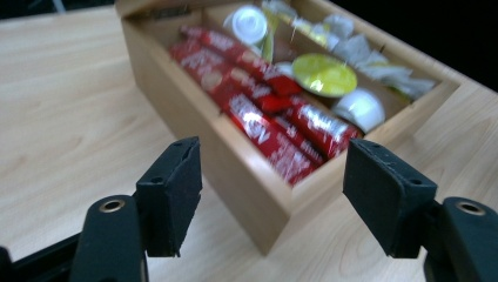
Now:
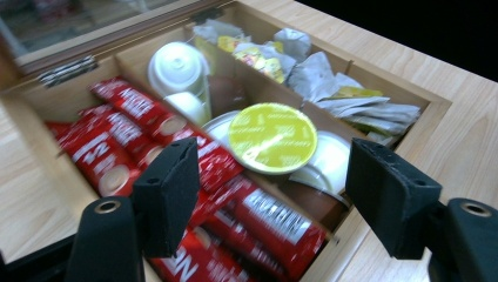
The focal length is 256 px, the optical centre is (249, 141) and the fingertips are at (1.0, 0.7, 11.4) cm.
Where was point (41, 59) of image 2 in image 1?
[153, 0]
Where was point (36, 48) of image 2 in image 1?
out of view
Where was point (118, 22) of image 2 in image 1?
out of view
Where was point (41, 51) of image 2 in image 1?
out of view
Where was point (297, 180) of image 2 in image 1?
[337, 113]
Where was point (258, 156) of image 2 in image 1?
[314, 83]
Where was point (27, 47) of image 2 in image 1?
out of view
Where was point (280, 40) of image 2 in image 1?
[328, 24]
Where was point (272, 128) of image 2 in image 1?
[324, 69]
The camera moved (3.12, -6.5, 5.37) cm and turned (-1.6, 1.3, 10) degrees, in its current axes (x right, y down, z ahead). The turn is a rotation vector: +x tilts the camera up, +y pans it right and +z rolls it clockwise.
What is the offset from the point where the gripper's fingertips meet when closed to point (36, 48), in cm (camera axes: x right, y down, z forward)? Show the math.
In image 1: out of view, so can't triangulate
Depth by eye ~ 17.5 cm
Right of the camera = (x - centre x) * depth / focal length = (36 - 249) * 17.5 / 256 = -14.6 cm
Down from the camera = (y - centre y) * depth / focal length = (48 - 141) * 17.5 / 256 = -6.4 cm
Offset = (right, down, depth) - fingertips = (-14.6, -6.4, 17.5) - (1.0, 0.7, 11.4) = (-15.6, -7.1, 6.1) cm
Between the fingers? no
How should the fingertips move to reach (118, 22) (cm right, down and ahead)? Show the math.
In image 1: out of view, so can't triangulate
Depth by eye ~ 20.5 cm
Right of the camera = (x - centre x) * depth / focal length = (118 - 249) * 20.5 / 256 = -10.5 cm
Down from the camera = (y - centre y) * depth / focal length = (22 - 141) * 20.5 / 256 = -9.5 cm
Offset = (right, down, depth) - fingertips = (-10.5, -9.5, 20.5) - (1.0, 0.7, 11.4) = (-11.5, -10.2, 9.1) cm
Between the fingers? no
